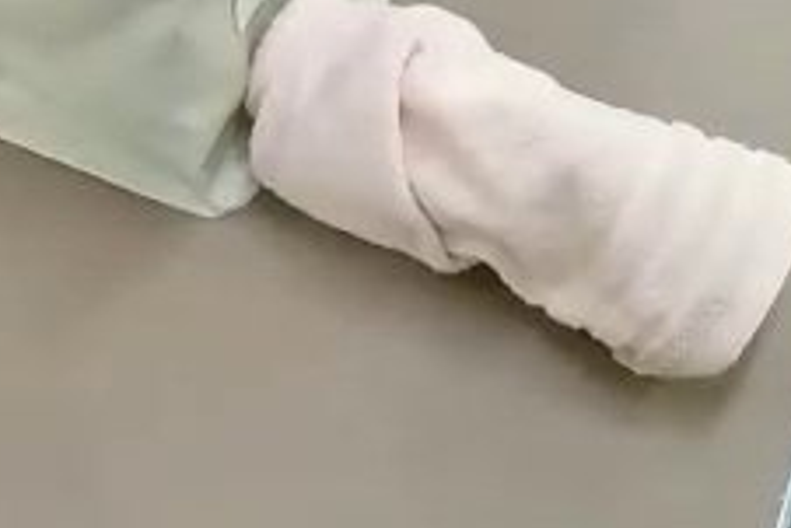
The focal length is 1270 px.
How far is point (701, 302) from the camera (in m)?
0.49
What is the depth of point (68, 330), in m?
0.50
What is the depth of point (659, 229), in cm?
49.2
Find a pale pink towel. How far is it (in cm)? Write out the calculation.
Pixel: (519, 173)
Opposite edges: (251, 67), (777, 294)
Size in the image = √((777 - 251)² + (294 - 67)²) = 573 px
Real size ≈ 23.7 cm
Depth = focal length · real size / size in the image = 1270 · 23.7 / 573 = 52.5 cm
